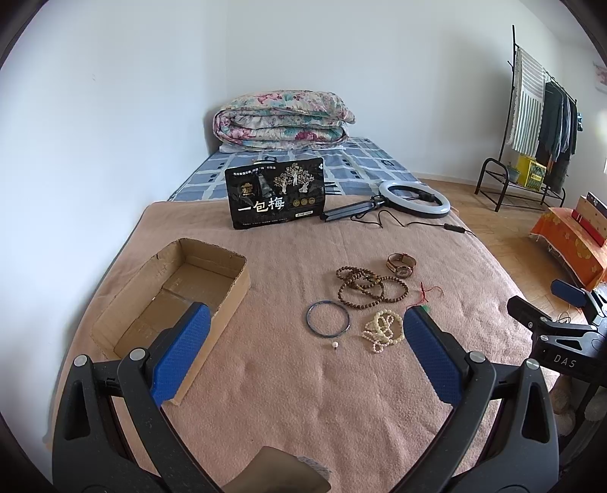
Seen from the camera, which is farther off, the spot at (336,300) or the spot at (254,203)?
=> I think the spot at (254,203).
Does the spot at (266,297) lie farther from the camera than the spot at (368,203)? Answer yes or no.
=> No
Compute the depth of the spot at (415,281) in camera coordinates. Use cm.
=> 41.8 cm or so.
Quick check: how far is the spot at (415,281) from the spot at (266,297), in cm?
=> Somewhere around 28.4 cm.
With the spot at (252,286) as zero, what's the depth of the spot at (241,118), in cm?
=> I'd say 64.0 cm.
